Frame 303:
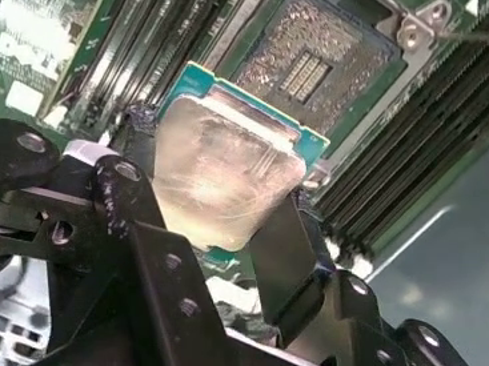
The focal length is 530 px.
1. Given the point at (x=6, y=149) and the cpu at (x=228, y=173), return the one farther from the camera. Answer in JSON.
{"answer": "cpu at (x=228, y=173)"}
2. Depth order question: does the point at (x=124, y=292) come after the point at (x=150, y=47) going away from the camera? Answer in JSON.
{"answer": false}
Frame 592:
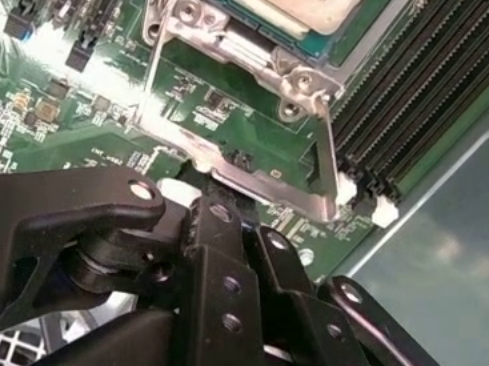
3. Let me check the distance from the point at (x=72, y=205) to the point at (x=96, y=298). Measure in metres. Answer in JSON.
{"answer_m": 0.021}
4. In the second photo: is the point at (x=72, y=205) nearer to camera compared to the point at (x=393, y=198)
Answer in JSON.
{"answer": true}
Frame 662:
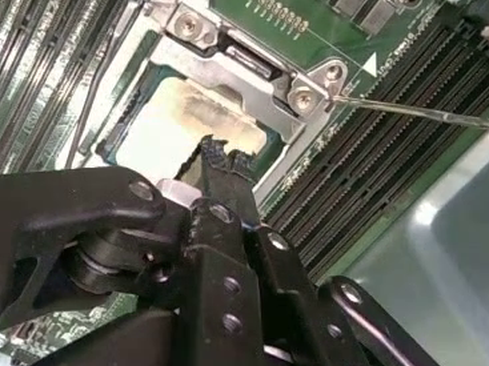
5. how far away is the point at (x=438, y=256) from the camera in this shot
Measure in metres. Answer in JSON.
{"answer_m": 0.200}
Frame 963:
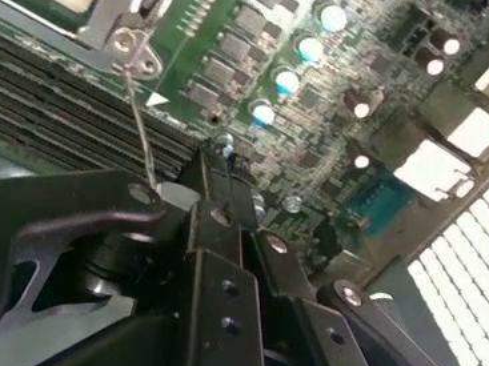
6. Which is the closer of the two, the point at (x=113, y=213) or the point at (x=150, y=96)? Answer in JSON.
{"answer": "point at (x=113, y=213)"}
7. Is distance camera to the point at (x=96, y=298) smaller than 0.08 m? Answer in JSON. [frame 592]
{"answer": false}
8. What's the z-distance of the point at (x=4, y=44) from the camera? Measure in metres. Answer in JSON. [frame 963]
{"answer_m": 0.181}
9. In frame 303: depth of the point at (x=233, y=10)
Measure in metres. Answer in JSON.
{"answer_m": 0.203}
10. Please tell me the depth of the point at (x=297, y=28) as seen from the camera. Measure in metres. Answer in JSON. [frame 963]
{"answer_m": 0.192}
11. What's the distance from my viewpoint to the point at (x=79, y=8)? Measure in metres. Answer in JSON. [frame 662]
{"answer_m": 0.163}
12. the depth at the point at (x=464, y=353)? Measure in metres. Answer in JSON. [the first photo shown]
{"answer_m": 0.211}
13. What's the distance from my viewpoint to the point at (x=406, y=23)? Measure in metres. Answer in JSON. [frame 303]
{"answer_m": 0.210}
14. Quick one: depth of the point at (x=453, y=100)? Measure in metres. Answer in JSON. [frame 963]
{"answer_m": 0.198}
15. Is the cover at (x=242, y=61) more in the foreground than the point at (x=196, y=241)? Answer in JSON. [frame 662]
{"answer": false}
